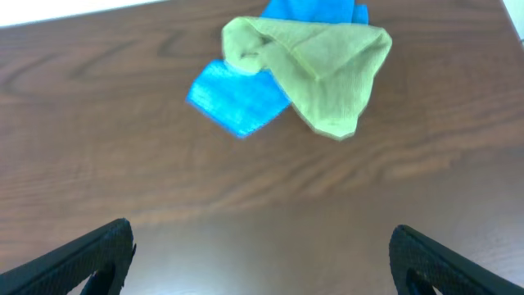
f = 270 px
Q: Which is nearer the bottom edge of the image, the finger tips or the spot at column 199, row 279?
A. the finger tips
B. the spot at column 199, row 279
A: B
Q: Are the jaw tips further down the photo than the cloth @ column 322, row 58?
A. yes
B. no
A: A
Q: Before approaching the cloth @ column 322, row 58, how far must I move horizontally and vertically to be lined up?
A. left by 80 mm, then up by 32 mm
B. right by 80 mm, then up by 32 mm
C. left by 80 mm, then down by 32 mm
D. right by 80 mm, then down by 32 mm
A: B
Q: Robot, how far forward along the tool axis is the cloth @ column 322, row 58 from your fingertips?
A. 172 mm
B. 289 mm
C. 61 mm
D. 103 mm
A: B
